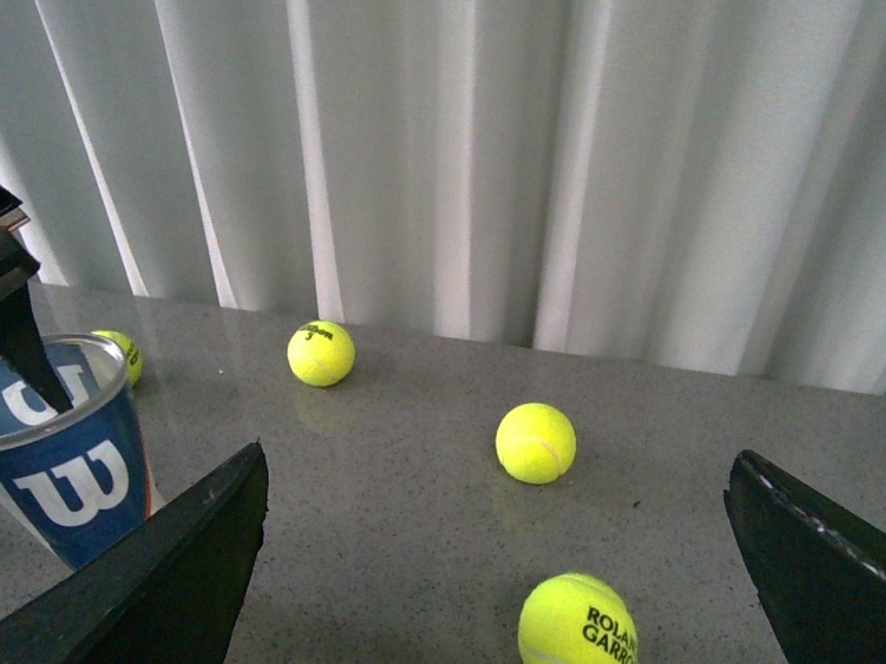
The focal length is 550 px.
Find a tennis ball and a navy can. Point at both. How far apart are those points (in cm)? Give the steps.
Tennis ball: pixel (576, 621), depth: about 29.8 cm
Navy can: pixel (75, 471), depth: about 24.7 cm
Offset in the image plane: about 25.7 cm
Depth offset = 29.8 - 24.7 = 5.1 cm
Total distance = sqrt(offset in the image plane^2 + depth offset^2) = sqrt(25.7^2 + 5.1^2) = 26.2 cm
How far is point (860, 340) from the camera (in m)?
0.589
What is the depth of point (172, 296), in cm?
76.4
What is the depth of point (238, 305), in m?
0.725
